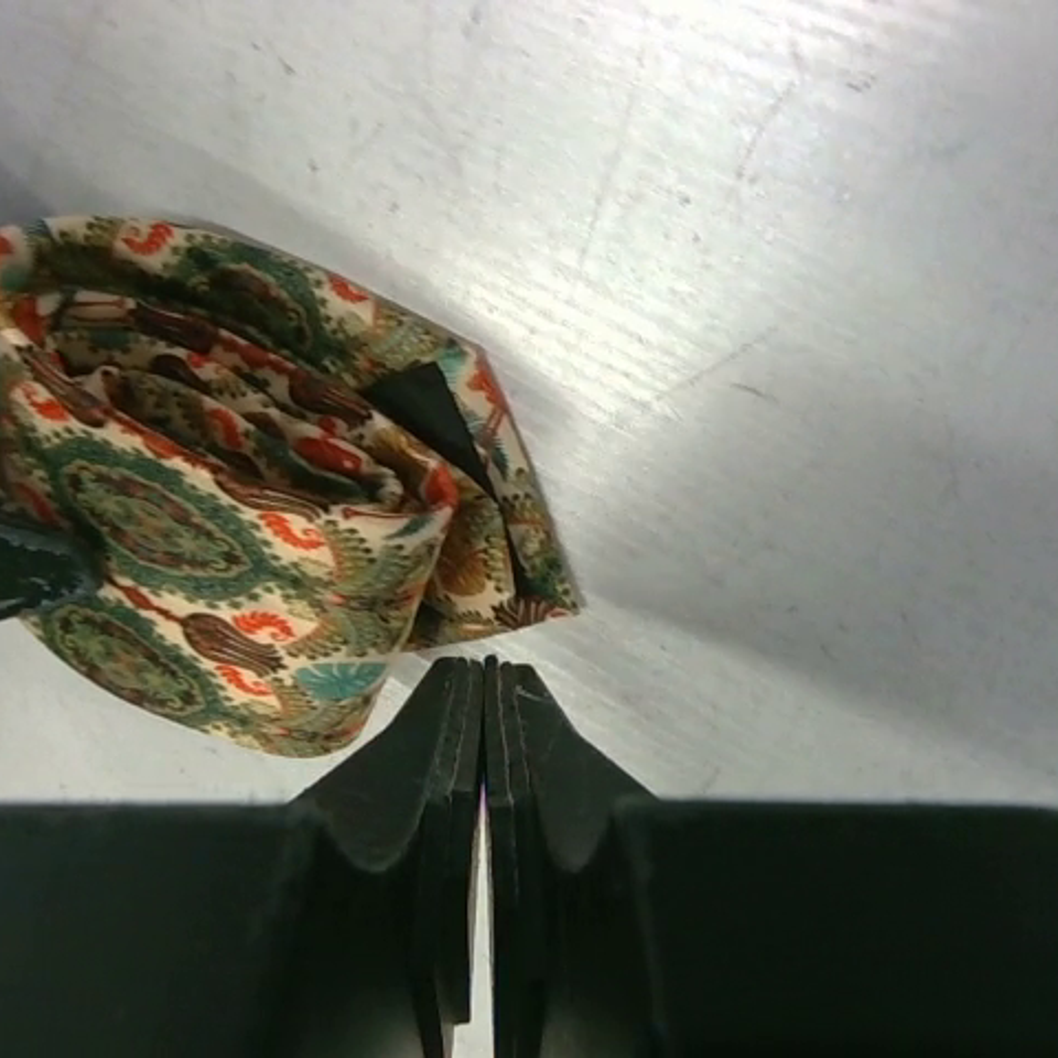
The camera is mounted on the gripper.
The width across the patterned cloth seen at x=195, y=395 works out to 7.9 centimeters.
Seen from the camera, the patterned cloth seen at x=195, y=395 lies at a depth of 15.6 centimeters.
